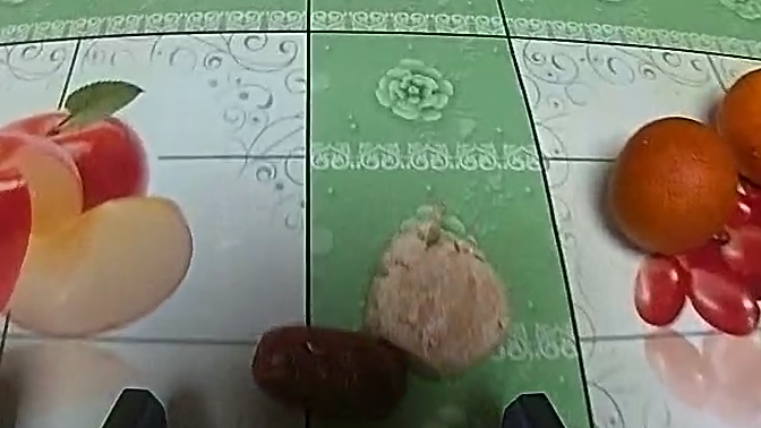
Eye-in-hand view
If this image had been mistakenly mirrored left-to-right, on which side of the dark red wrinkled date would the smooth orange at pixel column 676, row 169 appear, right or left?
Left.
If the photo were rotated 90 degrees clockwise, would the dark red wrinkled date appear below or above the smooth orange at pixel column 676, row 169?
Above.
